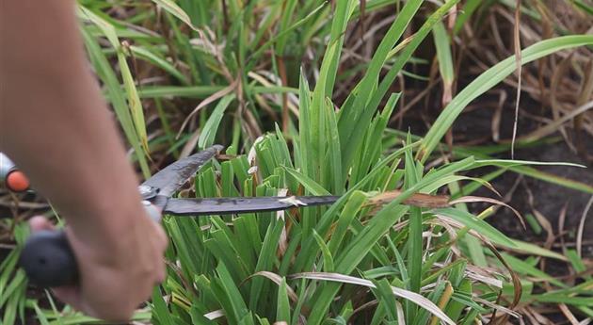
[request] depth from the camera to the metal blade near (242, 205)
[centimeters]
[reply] About 153.0 cm.
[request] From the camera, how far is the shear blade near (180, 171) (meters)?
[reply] Its depth is about 1.650 m.
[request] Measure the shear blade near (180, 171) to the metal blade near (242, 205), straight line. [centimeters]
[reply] It comes to 14.6 cm.
